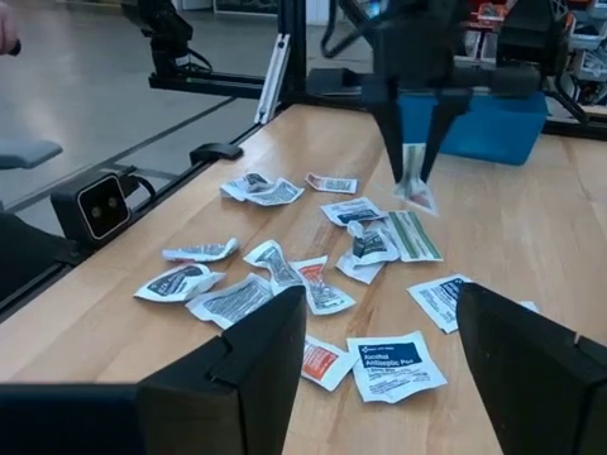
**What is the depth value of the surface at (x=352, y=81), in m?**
0.340

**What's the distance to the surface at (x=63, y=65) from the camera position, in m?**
4.081

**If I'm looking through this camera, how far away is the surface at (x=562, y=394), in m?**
0.059

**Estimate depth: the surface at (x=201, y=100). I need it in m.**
3.320

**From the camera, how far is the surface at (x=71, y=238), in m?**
0.345

